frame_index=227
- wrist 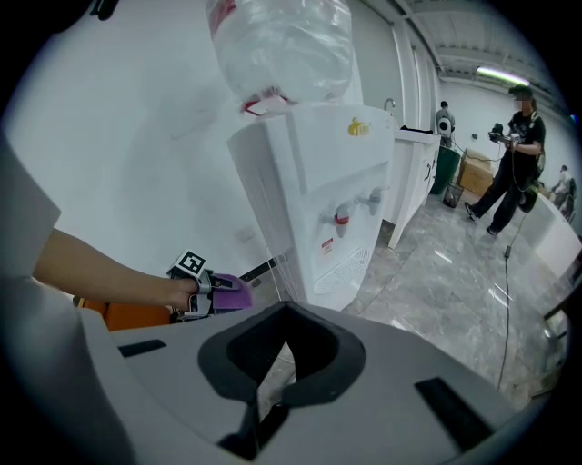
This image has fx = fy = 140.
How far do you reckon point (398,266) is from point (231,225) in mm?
1076 mm
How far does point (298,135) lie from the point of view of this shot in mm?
130 mm
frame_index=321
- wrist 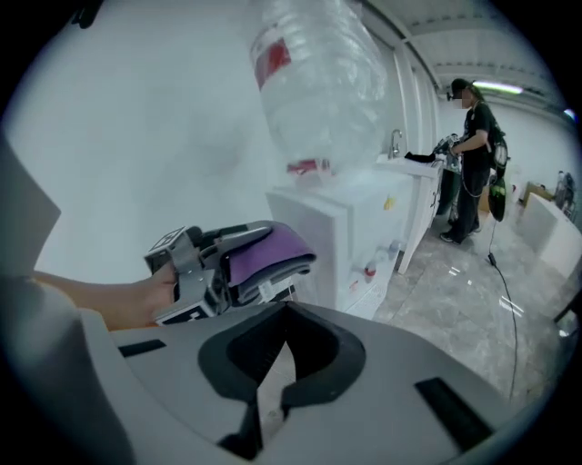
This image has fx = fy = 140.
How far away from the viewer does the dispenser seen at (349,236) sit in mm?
195 mm
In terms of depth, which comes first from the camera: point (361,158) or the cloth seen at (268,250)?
The cloth seen at (268,250)
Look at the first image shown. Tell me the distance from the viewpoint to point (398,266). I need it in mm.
778 mm
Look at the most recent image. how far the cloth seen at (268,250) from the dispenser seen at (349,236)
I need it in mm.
119 mm
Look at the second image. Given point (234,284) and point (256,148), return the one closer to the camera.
Point (234,284)
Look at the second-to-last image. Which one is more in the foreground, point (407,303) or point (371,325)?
Point (371,325)
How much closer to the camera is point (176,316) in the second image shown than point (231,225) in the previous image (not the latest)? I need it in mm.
589 mm
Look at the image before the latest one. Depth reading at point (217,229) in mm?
653 mm
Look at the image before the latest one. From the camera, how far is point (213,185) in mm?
545 mm
